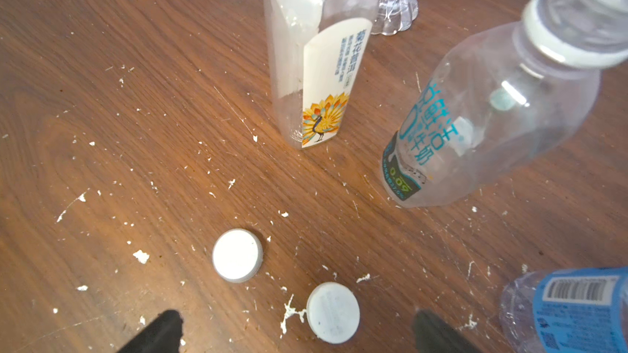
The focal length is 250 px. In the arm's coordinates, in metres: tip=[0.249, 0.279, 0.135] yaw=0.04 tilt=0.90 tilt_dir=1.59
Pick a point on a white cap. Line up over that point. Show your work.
White cap: pixel (332, 304)
Going straight down, the gripper lands at: (284, 315)
Offset right in the image: about 0.037 m
Offset up in the image: about 0.008 m
Image right, in the arm's axes = (cos(yaw), sin(yaw)) = (cos(0.04), sin(0.04)) = (0.999, 0.040)
Image up, in the arm's axes = (-sin(yaw), cos(yaw)) = (-0.040, 0.999)
Move = offset right * image right + offset up * image up = 0.037 * (0.999, 0.040) + 0.008 * (-0.040, 0.999) = (0.037, 0.009) m
Target = tip + move = (0.249, 0.279) + (0.037, 0.009) = (0.286, 0.288) m
Length of the move = sqrt(0.037^2 + 0.009^2) = 0.038 m
Lined up to begin with (within 0.02 m)? 0.038 >= 0.02, so no
